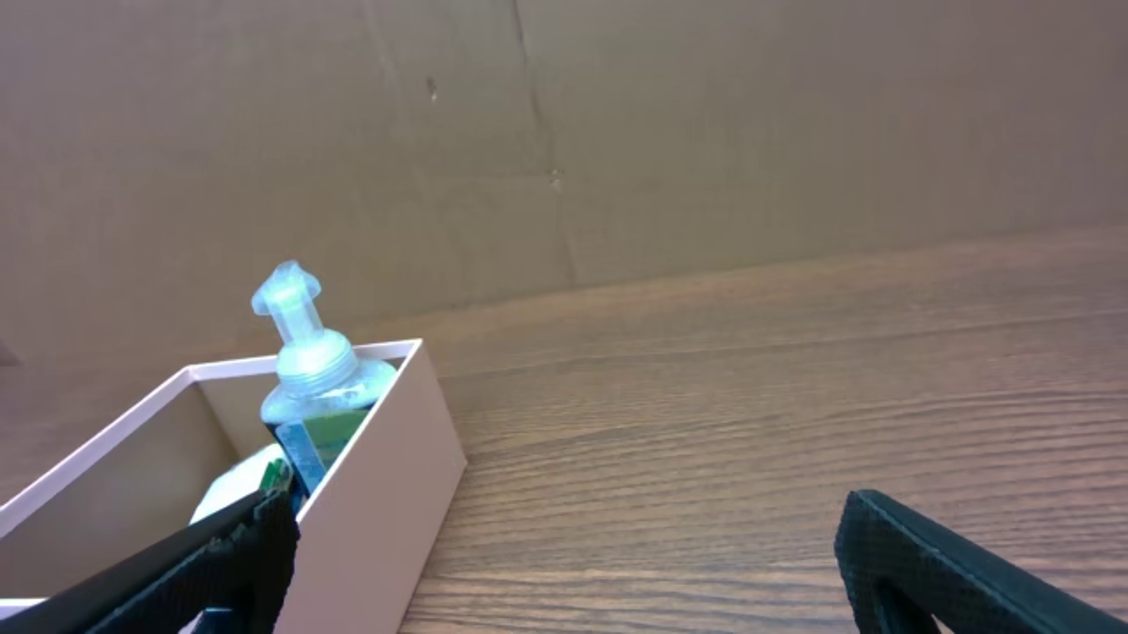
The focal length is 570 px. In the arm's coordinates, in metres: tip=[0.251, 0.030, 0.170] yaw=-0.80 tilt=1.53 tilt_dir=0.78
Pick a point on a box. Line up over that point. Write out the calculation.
Box: pixel (115, 499)
Going straight down, the gripper lands: below the picture
Offset right in the picture ≈ -0.304 m
Offset up in the picture ≈ 0.189 m
Picture right, in the arm's axes = (cos(yaw), sin(yaw)) = (cos(-0.80), sin(-0.80)) = (0.697, -0.717)
Picture up, in the arm's axes = (-sin(yaw), cos(yaw)) = (0.717, 0.697)
Move = offset right × picture right + offset up × picture up = -0.304 × (0.697, -0.717) + 0.189 × (0.717, 0.697) = (-0.076, 0.350) m
Target = tip + move = (0.251, 0.030) + (-0.076, 0.350) = (0.175, 0.380) m
Distance to move = √((-0.076)² + 0.350²) = 0.358 m
Lined up already (within 0.02 m)? 0.358 ≥ 0.02, so no
